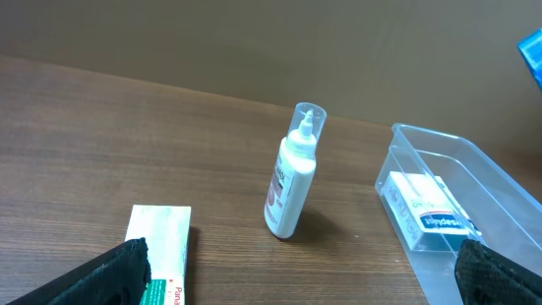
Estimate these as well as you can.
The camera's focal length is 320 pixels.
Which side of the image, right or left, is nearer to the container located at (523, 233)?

right

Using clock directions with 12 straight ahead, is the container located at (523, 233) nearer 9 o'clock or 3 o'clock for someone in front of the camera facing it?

9 o'clock

